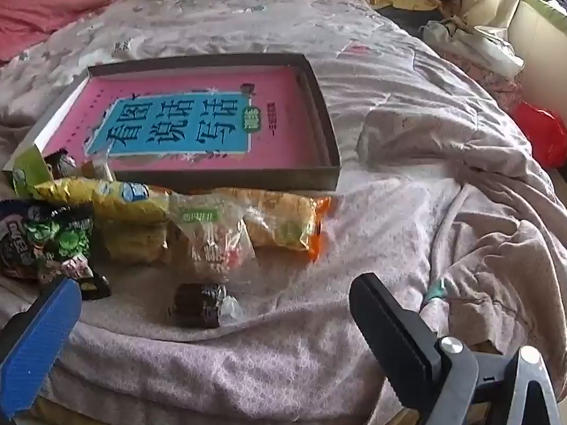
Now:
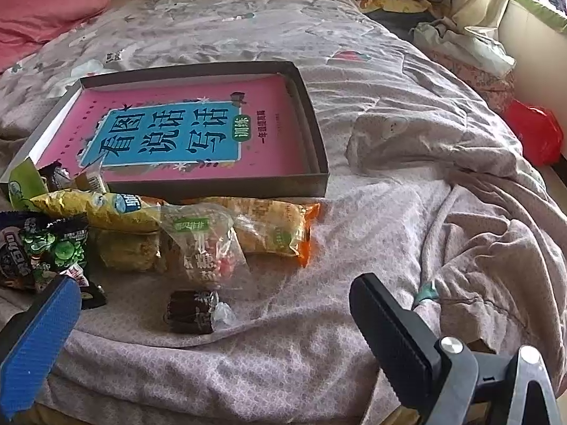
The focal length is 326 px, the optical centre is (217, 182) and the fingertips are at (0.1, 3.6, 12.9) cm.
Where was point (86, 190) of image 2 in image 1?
[92, 178]
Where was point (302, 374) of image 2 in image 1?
[310, 372]
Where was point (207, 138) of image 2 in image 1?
[216, 129]
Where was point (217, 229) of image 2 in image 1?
[226, 221]
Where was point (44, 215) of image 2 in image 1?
[49, 203]
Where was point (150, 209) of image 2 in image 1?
[158, 199]
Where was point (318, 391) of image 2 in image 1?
[325, 390]
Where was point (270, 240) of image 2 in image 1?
[280, 233]
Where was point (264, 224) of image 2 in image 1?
[274, 217]
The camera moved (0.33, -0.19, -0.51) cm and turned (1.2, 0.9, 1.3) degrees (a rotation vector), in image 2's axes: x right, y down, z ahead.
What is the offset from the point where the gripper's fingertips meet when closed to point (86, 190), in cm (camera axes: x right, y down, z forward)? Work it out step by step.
In image 1: (92, 178)
Lens distortion: small
With the camera's turn undone = (92, 178) rotated by (-1.2, -0.9, -1.3) degrees = (86, 188)
Parallax in y = 188 − 190 = -2 px, too small to triangulate
Depth by eye ≈ 22.7 cm
Right of the camera ≈ -9.7 cm
Down from the camera ≈ 0.6 cm
Offset = (right, down, depth) − fingertips = (-9.7, 0.6, 22.7) − (0.1, 3.6, 12.9) = (-9.8, -3.0, 9.8) cm
Between the fingers? no
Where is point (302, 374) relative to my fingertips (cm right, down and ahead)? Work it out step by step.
In image 1: (310, 372)
Lens distortion: too large to triangulate
Depth by eye ≈ 16.2 cm
Right of the camera ≈ 5.0 cm
Down from the camera ≈ 11.2 cm
Offset = (right, down, depth) − fingertips = (5.0, 11.2, 16.2) − (0.1, 3.6, 12.9) = (4.9, 7.6, 3.3) cm
Between the fingers? no
